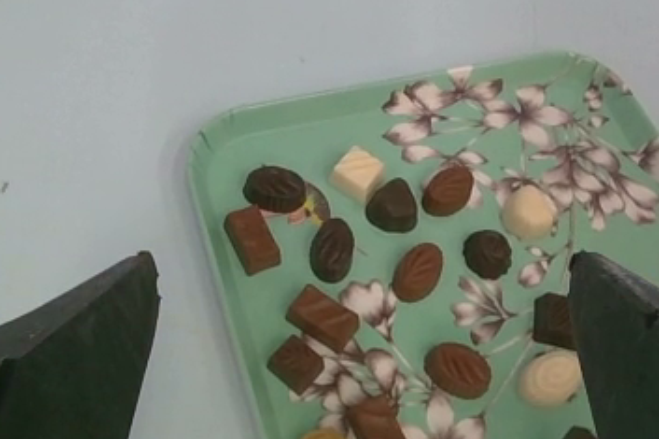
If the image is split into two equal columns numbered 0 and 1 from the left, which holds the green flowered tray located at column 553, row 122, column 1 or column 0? column 1
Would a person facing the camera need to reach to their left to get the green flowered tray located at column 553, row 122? yes
